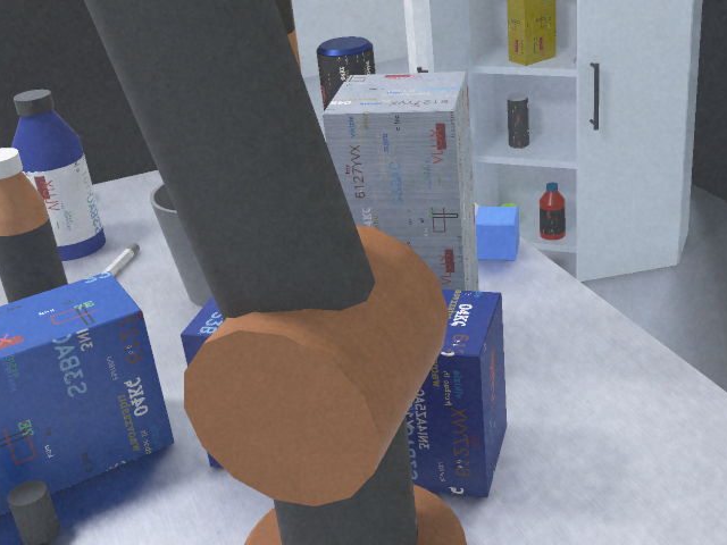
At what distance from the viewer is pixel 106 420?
588 mm

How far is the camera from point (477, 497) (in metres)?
0.545

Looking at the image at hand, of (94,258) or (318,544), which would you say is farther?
(94,258)

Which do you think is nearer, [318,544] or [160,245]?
[318,544]

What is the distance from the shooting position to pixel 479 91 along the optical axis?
2432 mm

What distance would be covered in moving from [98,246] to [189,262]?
172 mm

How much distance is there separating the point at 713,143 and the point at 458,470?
2322mm

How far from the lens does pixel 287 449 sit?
391 mm

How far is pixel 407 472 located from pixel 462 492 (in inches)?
4.63

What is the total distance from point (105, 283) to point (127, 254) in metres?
0.248

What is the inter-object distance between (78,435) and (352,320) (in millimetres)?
271

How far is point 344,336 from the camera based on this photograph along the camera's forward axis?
37.2cm

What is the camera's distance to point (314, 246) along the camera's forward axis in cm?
37.3

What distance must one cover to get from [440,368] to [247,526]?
144 mm

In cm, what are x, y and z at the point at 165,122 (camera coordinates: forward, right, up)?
(35.3, -7.1, 5.4)

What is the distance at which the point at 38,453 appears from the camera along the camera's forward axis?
57.3 centimetres

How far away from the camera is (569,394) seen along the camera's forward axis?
62.0cm

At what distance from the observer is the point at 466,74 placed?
61.8 centimetres

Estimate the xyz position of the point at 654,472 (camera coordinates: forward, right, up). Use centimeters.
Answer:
(54.6, 16.5, -11.4)

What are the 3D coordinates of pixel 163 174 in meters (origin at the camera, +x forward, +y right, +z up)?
(0.374, -0.076, 0.037)
